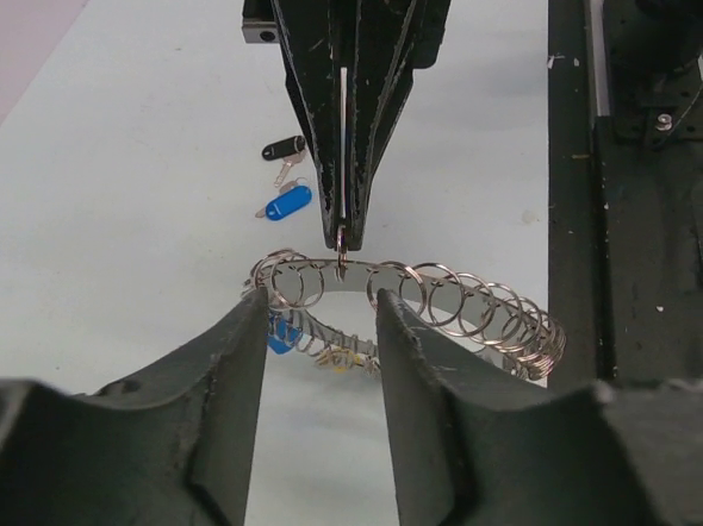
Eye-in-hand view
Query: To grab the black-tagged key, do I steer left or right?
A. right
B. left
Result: B
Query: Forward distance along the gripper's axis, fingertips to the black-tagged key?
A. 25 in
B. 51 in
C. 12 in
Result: C
